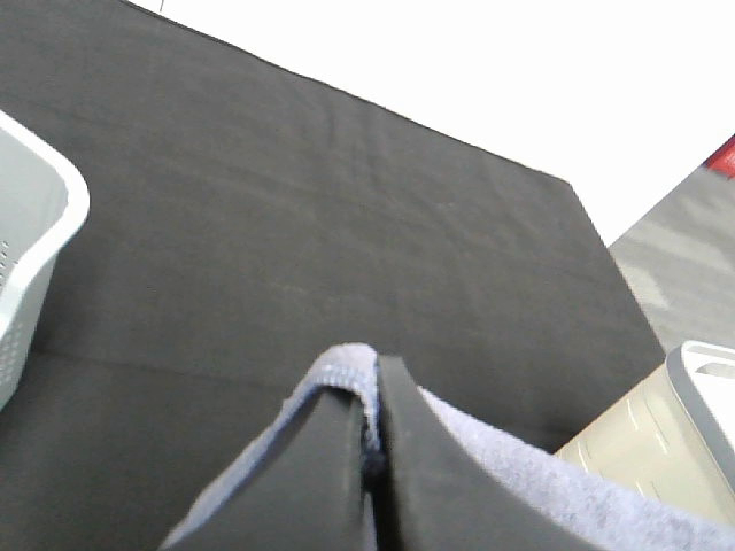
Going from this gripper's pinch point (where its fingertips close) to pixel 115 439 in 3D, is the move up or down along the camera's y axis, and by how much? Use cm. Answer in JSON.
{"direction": "down", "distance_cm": 10.8}

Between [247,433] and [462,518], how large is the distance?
44.2cm

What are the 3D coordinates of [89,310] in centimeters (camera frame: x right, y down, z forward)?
(-23.3, 5.1, 48.2)

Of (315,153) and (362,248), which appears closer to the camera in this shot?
(362,248)

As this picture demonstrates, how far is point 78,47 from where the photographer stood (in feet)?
2.319

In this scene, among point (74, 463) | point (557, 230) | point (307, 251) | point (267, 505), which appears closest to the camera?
point (267, 505)

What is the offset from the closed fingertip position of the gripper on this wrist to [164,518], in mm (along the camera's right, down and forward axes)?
(-141, 157, 282)

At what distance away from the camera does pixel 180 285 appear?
1.780ft

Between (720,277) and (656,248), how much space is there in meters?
0.427

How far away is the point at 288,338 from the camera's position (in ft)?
1.840

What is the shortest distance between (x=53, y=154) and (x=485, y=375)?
1.651ft

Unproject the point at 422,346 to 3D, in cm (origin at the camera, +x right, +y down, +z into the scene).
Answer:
(6.4, 10.9, 64.3)

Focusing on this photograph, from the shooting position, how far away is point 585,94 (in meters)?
1.064

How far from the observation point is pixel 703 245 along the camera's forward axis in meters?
2.984

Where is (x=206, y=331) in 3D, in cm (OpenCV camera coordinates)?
(-14.6, 7.4, 52.2)

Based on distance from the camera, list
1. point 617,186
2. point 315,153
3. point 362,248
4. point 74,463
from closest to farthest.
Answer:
1. point 74,463
2. point 362,248
3. point 315,153
4. point 617,186

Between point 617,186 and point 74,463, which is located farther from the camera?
point 617,186

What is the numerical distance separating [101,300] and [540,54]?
2.722ft

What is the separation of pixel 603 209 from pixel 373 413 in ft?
4.232

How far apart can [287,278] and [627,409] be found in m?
0.353

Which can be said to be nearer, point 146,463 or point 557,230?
point 146,463

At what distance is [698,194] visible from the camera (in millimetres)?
3527

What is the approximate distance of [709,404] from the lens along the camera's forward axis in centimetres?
44.2

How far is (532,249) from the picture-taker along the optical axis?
0.911m

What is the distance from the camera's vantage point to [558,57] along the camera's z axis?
1007 millimetres

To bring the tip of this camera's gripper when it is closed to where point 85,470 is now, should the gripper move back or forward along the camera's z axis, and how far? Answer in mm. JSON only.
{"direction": "forward", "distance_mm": 279}

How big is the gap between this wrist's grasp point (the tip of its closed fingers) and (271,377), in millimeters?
420
